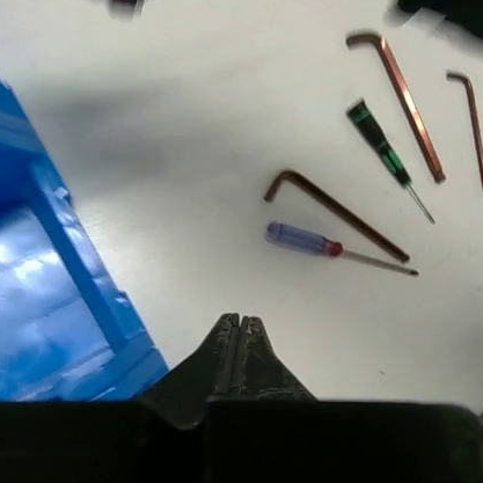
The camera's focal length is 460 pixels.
If you subtract the horizontal image position of the stubby green-handled screwdriver at (360, 115) from that of the hex key at (287, 175), measured from the left edge, is the result positive? No
To move the stubby green-handled screwdriver at (360, 115) toward the frame edge it is already nearest, should the wrist yaw right or left? Left
